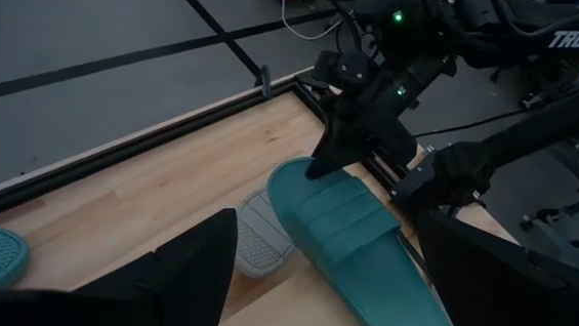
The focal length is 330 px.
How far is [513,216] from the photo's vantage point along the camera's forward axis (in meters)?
2.072

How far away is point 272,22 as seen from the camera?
2410 mm

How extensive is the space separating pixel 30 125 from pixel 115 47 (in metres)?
0.614

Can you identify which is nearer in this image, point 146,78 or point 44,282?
point 44,282

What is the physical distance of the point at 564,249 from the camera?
1.950 meters

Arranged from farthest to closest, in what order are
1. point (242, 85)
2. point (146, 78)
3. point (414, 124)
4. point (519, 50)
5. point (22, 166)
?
1. point (414, 124)
2. point (242, 85)
3. point (146, 78)
4. point (22, 166)
5. point (519, 50)

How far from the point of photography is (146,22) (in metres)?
1.965

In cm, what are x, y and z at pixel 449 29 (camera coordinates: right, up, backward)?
(15.5, 13.0, -31.9)

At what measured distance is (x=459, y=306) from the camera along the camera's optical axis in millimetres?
83

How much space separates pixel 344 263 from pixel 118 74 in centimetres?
171.5

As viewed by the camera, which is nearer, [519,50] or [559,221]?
[519,50]

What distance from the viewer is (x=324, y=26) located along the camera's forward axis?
263.3 centimetres

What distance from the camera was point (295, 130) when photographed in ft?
2.231

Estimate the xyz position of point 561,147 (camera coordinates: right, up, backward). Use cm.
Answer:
(174.8, 10.2, -206.8)

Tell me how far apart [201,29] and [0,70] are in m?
1.041

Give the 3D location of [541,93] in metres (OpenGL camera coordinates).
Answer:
(2.330, 0.639, -2.988)

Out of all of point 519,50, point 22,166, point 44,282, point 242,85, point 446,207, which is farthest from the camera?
point 242,85

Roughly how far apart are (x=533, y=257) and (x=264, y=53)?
2.244 m

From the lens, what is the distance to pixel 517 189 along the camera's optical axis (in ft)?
7.362

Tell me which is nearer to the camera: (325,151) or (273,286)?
(325,151)

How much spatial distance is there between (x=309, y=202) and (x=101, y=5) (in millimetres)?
2110

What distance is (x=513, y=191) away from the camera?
2219 mm

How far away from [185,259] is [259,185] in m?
0.508
